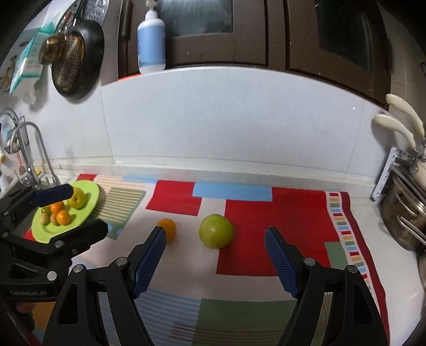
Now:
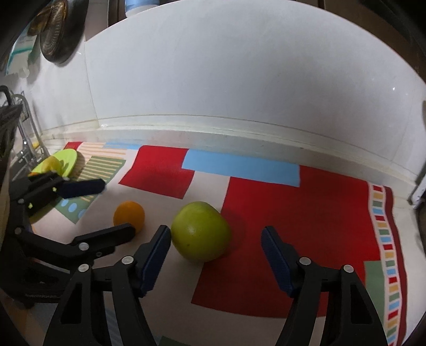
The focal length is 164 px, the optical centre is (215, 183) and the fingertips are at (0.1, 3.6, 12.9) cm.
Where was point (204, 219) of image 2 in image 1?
[220, 220]
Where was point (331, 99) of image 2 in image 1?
[291, 139]
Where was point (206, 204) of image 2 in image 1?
[218, 215]
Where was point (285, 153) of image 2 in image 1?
[261, 180]
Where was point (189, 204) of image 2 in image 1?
[208, 215]
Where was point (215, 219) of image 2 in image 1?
[225, 220]
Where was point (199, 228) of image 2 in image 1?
[218, 228]
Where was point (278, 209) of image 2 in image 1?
[259, 215]
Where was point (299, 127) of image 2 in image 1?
[269, 161]
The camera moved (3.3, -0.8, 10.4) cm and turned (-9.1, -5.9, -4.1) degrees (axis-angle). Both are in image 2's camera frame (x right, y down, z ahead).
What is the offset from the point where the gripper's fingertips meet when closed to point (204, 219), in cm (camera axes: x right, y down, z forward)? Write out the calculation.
In image 1: (220, 220)
Lens distortion: small
With the camera's turn undone = (220, 220) rotated by (9.1, 5.9, 4.1) degrees = (235, 194)
Parallax in x = 235 - 204 = 31 px
Pixels from centre = 235 - 215 = 20 px
Depth = (focal length * move right - pixels from centre * move ahead) / parallax = (164 * 3.3 - 20 * 10.4) / 31 = (541.2 - 208) / 31 = 333.2 / 31 = 10.7 cm
Right of the camera = (x - centre x) * depth / focal length = (204 - 215) * 10.7 / 164 = -0.7 cm
Down from the camera = (y - centre y) * depth / focal length = (219 - 183) * 10.7 / 164 = 2.3 cm
From the fingertips = (right, down, depth) - fingertips = (-0.7, 2.3, 10.7) - (0.1, 3.6, 12.9) = (-0.8, -1.3, -2.2) cm
Would closing now pinch that exact spot? maybe
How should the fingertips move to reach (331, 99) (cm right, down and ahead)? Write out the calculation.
In image 1: (291, 139)
Lens distortion: too large to triangulate
Estimated depth ~ 15.3 cm
Right of the camera ~ 15.2 cm
Down from the camera ~ -10.9 cm
From the fingertips = (right, down, depth) - fingertips = (15.2, -10.9, 15.3) - (0.1, 3.6, 12.9) = (15.1, -14.5, 2.4) cm
Would closing now pinch that exact spot? no
